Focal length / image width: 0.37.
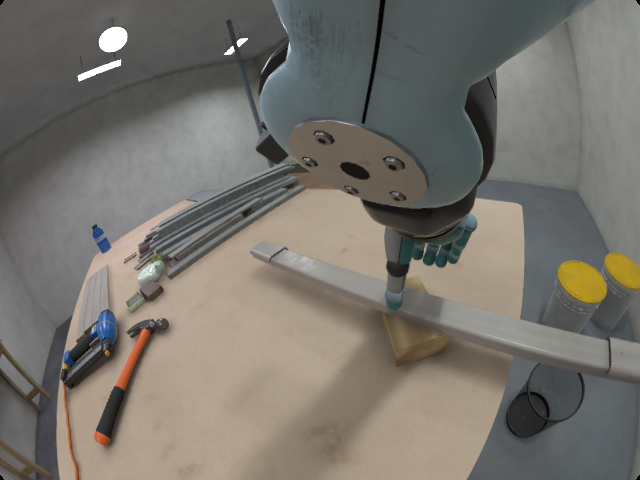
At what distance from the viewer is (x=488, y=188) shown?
2388mm

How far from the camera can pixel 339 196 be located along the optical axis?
0.883 m

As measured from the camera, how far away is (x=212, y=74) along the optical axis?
3484 millimetres

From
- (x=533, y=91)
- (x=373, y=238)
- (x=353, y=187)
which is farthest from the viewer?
(x=533, y=91)

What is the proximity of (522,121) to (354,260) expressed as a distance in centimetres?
312.5

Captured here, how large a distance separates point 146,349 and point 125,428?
0.650 feet

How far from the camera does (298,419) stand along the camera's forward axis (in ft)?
0.774

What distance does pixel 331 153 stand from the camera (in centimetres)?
6.0

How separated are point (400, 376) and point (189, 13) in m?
3.361

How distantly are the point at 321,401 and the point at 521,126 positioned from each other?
337.0cm

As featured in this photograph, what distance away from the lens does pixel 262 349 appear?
0.351 metres

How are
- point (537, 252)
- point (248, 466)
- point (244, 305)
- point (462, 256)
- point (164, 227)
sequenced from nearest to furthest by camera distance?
point (248, 466) < point (462, 256) < point (244, 305) < point (164, 227) < point (537, 252)

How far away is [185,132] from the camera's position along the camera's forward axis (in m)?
3.445

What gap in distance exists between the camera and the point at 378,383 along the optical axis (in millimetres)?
257

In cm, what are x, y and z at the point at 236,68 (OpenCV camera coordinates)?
(-170.2, -349.6, 379.2)

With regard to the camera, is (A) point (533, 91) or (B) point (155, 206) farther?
(B) point (155, 206)

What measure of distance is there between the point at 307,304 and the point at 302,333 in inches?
2.66

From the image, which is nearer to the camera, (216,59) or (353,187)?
(353,187)

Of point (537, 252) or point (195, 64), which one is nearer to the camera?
point (537, 252)

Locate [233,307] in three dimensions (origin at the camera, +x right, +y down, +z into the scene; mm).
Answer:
(-181, 141, 464)

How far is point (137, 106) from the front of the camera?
2.681 m

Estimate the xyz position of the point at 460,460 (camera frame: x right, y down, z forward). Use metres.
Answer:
(0.143, 0.225, 0.138)

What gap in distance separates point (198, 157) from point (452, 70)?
4.551 m
